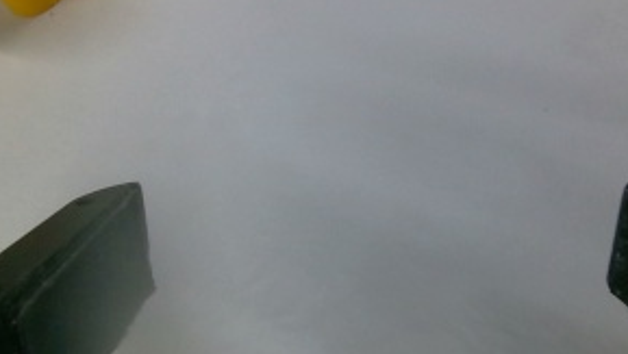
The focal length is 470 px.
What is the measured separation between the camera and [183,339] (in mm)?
142

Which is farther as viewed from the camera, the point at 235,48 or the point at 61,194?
the point at 235,48

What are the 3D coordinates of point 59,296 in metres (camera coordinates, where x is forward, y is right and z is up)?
(0.067, -0.035, -0.016)

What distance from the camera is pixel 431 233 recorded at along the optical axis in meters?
0.14

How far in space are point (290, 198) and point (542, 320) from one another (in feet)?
0.27

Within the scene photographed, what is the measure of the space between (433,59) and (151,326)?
0.13 meters

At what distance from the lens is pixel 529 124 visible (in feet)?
0.51

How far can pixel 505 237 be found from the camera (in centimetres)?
13.9

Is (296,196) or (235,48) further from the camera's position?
(235,48)

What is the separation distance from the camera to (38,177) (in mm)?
181

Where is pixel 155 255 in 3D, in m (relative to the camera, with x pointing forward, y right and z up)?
(0.158, -0.052, -0.026)

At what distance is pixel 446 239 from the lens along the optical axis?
14.2 cm

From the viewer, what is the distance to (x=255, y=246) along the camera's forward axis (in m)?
0.15

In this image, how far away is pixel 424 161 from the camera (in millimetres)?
156

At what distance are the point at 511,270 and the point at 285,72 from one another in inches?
4.28

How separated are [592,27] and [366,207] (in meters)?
0.11

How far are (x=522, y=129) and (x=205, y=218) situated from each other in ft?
0.36

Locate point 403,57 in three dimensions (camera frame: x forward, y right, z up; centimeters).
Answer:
(17.9, 3.4, 4.6)

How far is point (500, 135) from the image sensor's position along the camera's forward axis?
0.511 feet

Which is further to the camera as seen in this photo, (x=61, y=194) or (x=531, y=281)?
(x=61, y=194)

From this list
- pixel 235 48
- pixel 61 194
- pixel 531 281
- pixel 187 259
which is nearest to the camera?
pixel 531 281

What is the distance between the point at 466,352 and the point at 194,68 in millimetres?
146

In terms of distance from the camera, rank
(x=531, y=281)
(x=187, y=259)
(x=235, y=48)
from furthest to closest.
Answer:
(x=235, y=48) → (x=187, y=259) → (x=531, y=281)
